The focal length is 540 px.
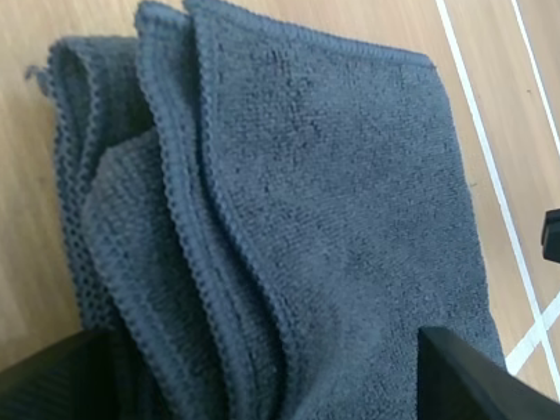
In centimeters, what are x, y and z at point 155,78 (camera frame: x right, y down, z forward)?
(-2.5, -2.7, 11.3)

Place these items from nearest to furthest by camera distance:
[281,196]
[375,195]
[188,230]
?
1. [188,230]
2. [281,196]
3. [375,195]

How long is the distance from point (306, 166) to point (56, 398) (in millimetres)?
82

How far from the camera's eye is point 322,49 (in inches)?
6.19

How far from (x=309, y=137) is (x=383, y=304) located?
57 mm

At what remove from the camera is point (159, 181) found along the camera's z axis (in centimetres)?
11.3

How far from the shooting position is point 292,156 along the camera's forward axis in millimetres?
143

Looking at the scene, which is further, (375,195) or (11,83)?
(375,195)

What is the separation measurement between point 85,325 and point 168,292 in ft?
0.07

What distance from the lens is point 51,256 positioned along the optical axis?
0.12 meters

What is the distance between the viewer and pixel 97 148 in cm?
11.6

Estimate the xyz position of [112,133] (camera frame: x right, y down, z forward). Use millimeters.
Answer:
(-35, -16, 117)

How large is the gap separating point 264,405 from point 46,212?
2.52 inches

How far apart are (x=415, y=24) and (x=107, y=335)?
0.713 feet

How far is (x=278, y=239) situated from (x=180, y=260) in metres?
0.03

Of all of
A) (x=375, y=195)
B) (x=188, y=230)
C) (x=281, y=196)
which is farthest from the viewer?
(x=375, y=195)

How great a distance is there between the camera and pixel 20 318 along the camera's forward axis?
11.2 centimetres

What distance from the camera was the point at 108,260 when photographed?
0.348ft

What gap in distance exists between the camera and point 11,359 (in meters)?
0.11

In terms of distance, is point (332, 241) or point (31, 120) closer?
point (31, 120)

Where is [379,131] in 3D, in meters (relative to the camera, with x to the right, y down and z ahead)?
(0.032, -0.025, 0.173)

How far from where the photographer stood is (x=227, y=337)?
0.11 meters

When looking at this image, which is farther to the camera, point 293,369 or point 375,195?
point 375,195
